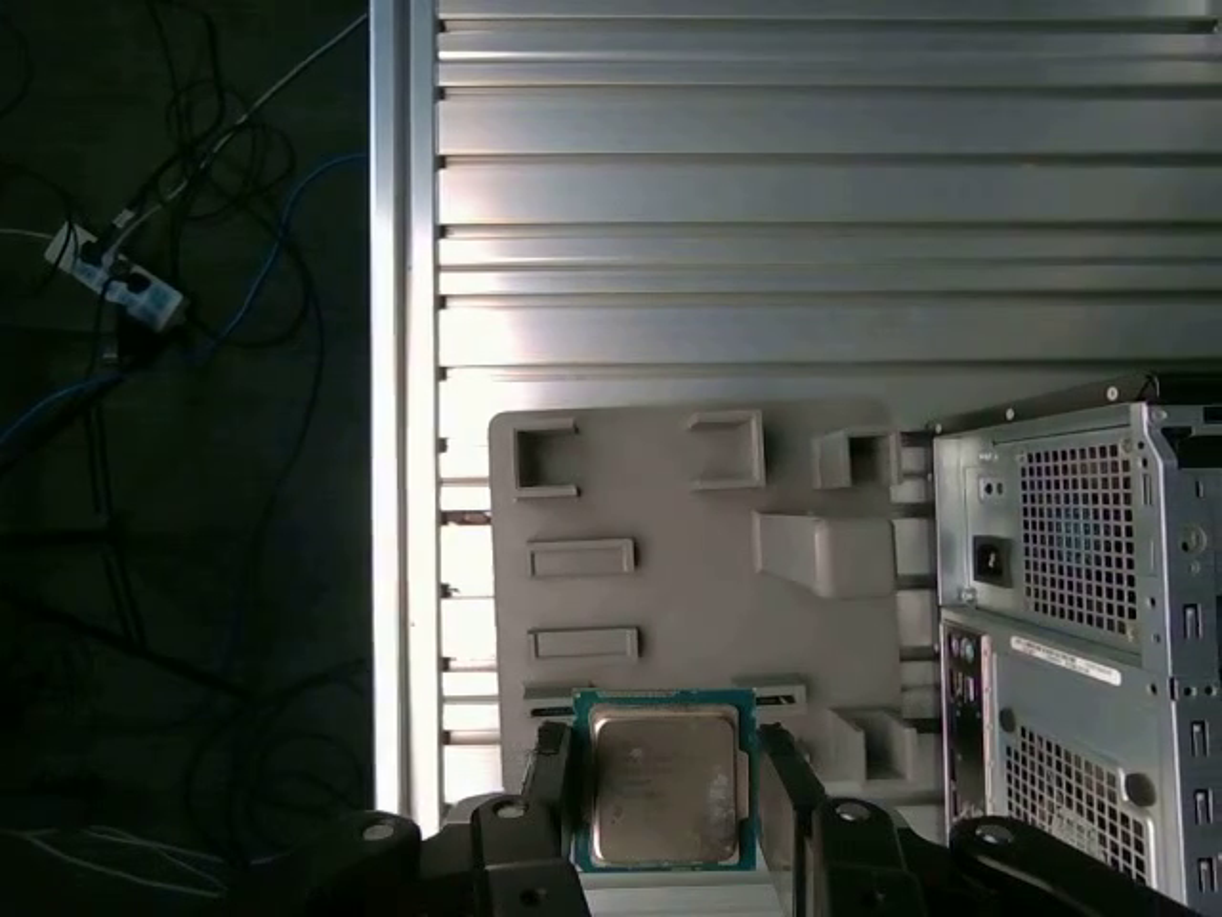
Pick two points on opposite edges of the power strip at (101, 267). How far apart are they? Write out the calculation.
True span: about 22.9 cm
Edge pixels: (56, 237), (175, 317)
Apparent span = sqrt((175 - 56)^2 + (317 - 237)^2) = 143 px
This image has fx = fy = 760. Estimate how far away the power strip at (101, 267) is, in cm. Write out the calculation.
Depth = focal length * true span / apparent span = 760 * 22.9 / 143 = 121.7 cm
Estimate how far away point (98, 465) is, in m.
1.226
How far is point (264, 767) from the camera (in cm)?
122.7
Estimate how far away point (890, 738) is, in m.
0.386
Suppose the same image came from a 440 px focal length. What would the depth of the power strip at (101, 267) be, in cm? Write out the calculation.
Depth = focal length * true span / apparent span = 440 * 22.9 / 143 = 70.5 cm
